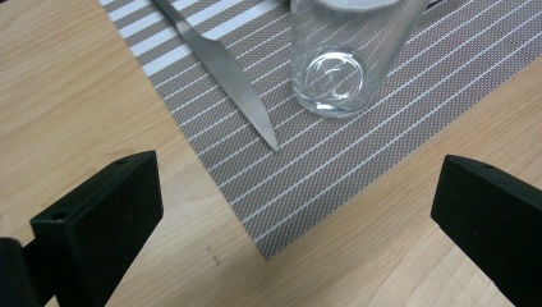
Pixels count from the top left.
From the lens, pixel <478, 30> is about 201 mm away.
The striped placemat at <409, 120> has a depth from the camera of 177 mm.
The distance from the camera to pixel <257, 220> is 159 mm.
